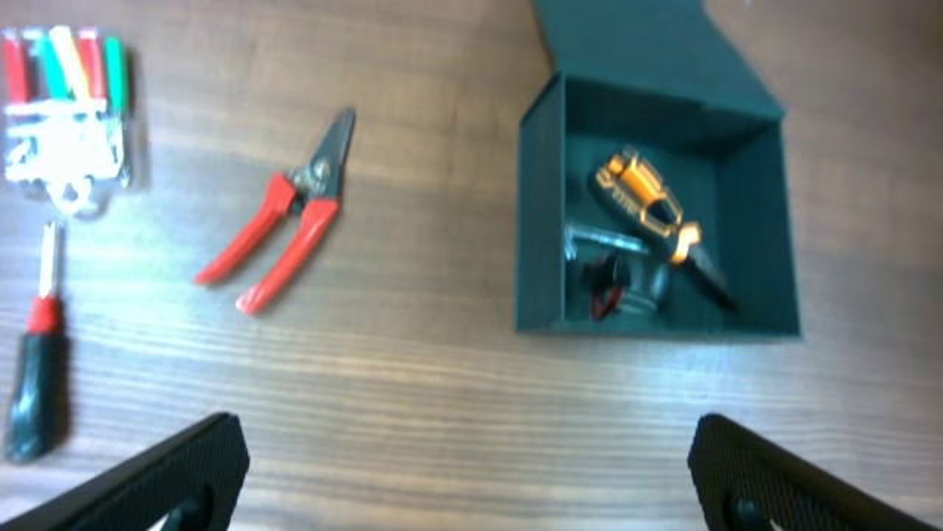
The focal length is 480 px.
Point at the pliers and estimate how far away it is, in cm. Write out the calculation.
Location: (302, 192)
Opposite edges: (267, 190), (324, 233)
Size in the image = √((324 − 267)² + (233 − 190)²) = 71 px
Actual size ≈ 4.9 cm
Distance from the camera = focal length × actual size ÷ size in the image = 480 × 4.9 ÷ 71 = 33.1 cm
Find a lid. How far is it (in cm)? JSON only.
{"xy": [650, 44], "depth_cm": 39.0}
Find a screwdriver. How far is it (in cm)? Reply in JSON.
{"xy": [37, 406], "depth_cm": 27.8}
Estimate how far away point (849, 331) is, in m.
0.456
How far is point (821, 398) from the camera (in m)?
0.434
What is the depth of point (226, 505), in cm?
8.8
